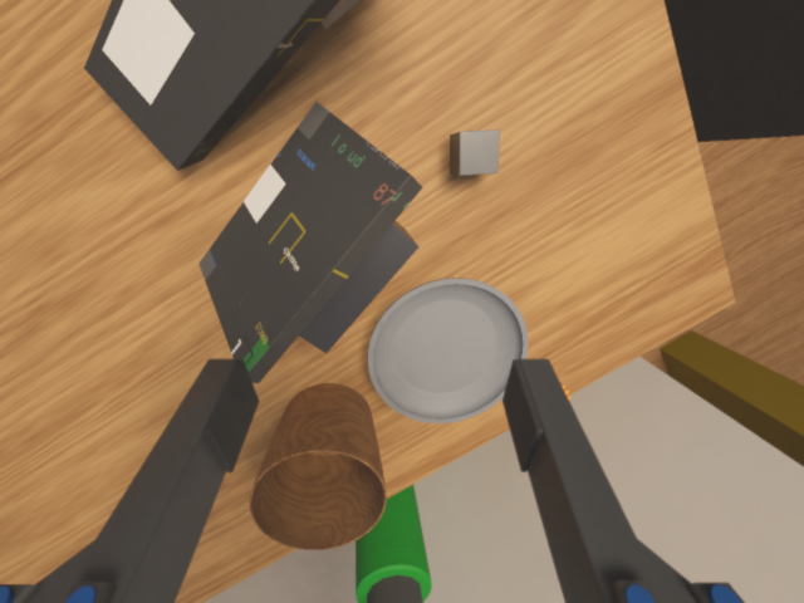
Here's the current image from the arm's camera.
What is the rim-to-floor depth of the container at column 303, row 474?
about 9.0 cm
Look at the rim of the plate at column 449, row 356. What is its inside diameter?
about 13.5 cm
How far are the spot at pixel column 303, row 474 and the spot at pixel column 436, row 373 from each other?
about 15.4 cm
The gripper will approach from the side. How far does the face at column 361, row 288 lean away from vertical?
about 90°
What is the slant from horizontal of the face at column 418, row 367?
about 0°
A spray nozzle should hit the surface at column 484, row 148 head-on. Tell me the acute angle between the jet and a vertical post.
about 0°
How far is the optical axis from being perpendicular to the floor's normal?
about 68°
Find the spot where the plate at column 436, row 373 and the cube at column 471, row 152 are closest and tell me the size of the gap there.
about 7.9 cm
